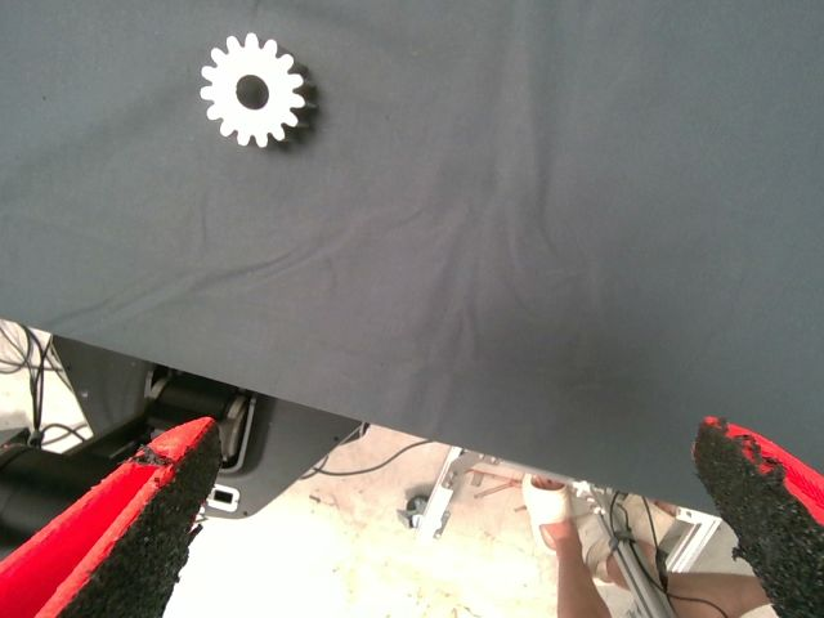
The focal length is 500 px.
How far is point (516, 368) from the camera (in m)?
0.317
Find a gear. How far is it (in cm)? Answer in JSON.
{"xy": [252, 95], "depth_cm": 25.7}
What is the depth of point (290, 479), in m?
1.021
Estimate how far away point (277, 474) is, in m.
1.014
